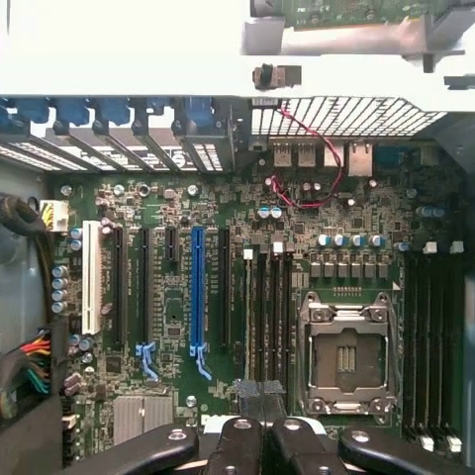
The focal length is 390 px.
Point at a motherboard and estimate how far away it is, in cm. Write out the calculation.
Location: (203, 287)
Opposite edges: (53, 310), (451, 281)
Size in pixels = sqrt((451 - 53)**2 + (310 - 281)**2) = 399 px
Actual size ~ 31.1 cm
Distance = focal length * actual size / size in pixels = 390 * 31.1 / 399 = 30.4 cm
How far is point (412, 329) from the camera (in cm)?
30.4
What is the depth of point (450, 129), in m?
0.236
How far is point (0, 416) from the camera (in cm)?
23.9
